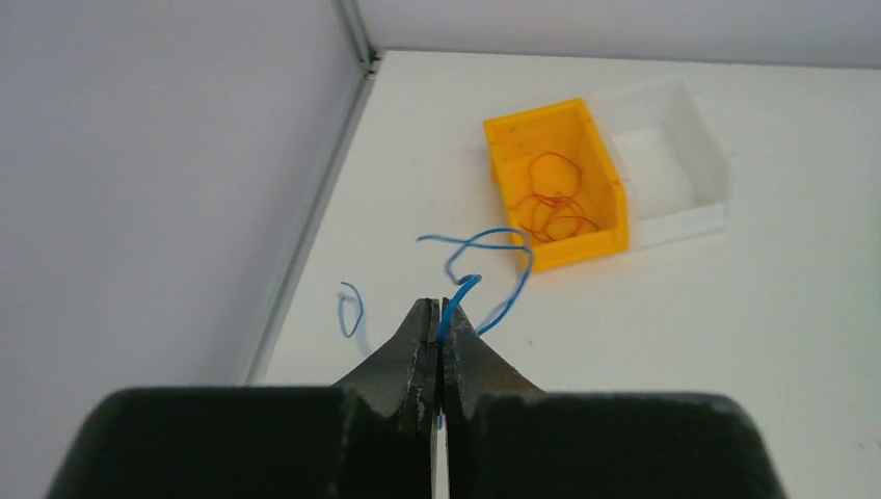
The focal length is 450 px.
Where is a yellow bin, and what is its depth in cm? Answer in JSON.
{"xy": [564, 198], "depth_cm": 53.3}
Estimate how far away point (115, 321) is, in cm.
39.4
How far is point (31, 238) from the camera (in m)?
0.322
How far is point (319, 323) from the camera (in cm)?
54.2
